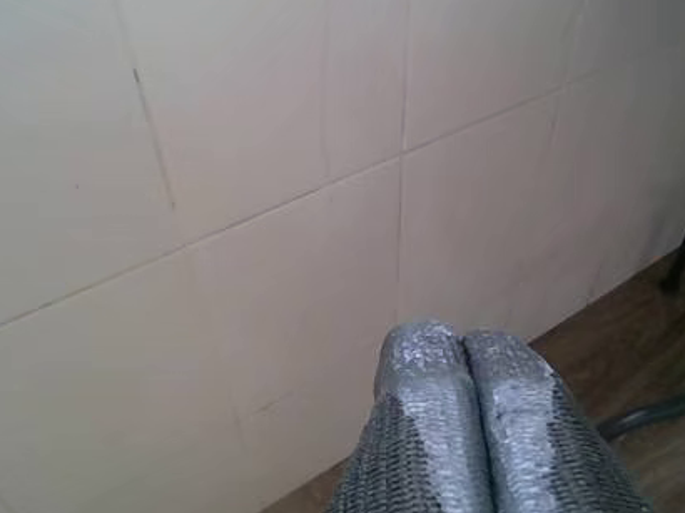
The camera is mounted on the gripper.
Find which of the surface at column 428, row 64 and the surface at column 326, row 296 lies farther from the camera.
the surface at column 326, row 296
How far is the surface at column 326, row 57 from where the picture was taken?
approximately 456 millimetres
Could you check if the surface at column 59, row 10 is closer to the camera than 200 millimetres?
no
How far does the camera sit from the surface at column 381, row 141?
approximately 531 millimetres
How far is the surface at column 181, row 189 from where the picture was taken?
approximately 459 millimetres
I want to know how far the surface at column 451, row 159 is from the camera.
approximately 590 millimetres
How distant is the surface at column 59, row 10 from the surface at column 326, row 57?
approximately 165 millimetres
